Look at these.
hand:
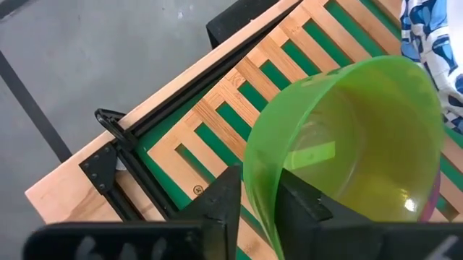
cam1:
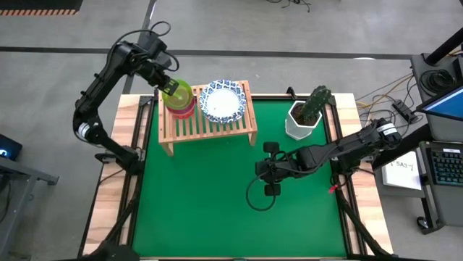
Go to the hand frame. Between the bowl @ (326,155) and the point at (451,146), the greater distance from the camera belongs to the point at (451,146).
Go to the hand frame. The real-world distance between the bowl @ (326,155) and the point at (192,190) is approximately 128 millimeters.
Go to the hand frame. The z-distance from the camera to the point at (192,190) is 218 millimeters.
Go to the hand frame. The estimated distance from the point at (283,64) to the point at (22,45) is 1272 millimeters.
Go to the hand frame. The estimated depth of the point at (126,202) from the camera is 262 millimeters.
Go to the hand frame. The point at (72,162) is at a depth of 279 millimeters.
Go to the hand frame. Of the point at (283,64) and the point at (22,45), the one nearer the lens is the point at (283,64).
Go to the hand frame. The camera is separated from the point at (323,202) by 68 millimeters.
